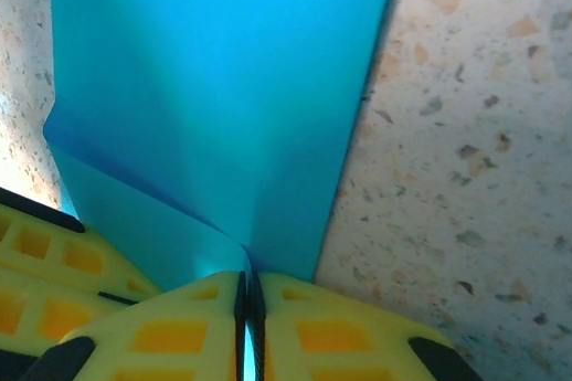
What move in the plane normal to the approach direction makes the tool tip face the paper at column 219, row 28 head-on, in cm? No need to be exact. 1 to the left, 5 up
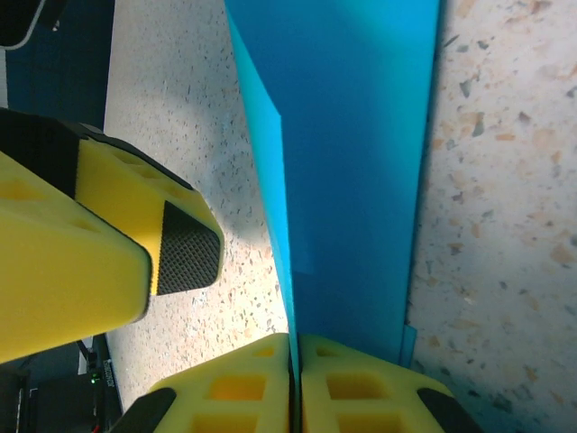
What move in the plane normal to the approach direction makes the tool tip face the paper at column 352, row 162 head-on, in cm? No need to be exact. 1 to the right, 4 up
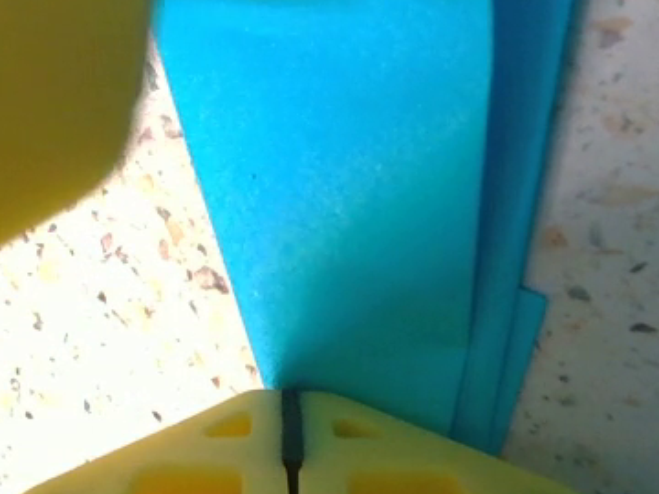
What move in the plane normal to the approach direction makes the tool tip face the layered paper at column 374, row 81 head-on, in cm? No need to be exact. 1 to the right, 5 up
